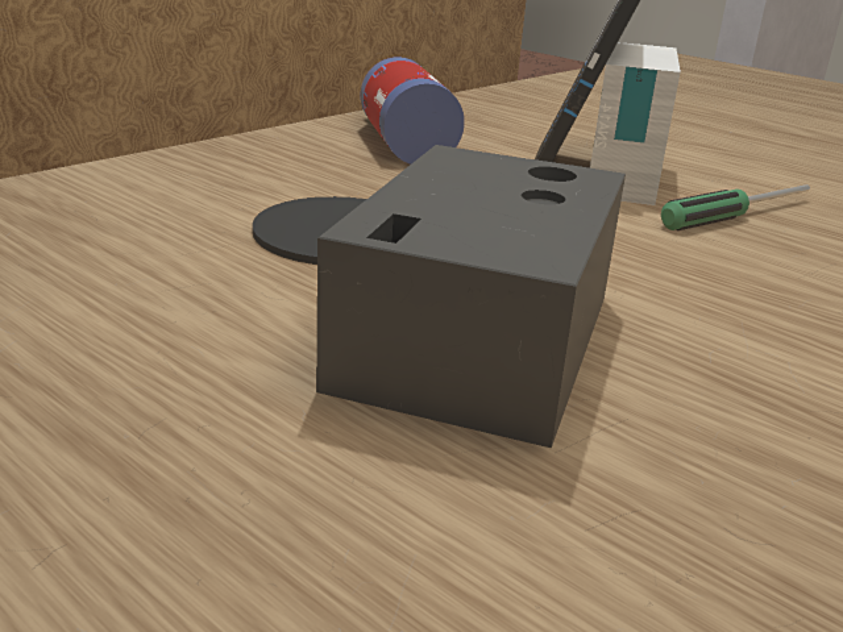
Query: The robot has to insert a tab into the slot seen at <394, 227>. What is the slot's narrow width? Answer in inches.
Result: 0.4
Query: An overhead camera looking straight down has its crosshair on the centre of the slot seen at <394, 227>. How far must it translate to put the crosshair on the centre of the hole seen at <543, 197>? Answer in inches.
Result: 2.7
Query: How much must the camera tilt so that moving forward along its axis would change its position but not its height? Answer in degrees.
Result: 27
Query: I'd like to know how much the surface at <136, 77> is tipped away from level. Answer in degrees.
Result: 90
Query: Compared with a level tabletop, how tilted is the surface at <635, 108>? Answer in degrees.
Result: 90
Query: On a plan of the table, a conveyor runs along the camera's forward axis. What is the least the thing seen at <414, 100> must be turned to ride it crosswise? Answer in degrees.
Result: 76
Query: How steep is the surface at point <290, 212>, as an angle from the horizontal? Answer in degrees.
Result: 0
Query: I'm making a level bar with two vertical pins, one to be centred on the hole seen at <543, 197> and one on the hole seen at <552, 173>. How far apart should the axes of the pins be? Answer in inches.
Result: 1.2
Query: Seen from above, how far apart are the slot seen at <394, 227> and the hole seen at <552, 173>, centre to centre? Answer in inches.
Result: 3.7
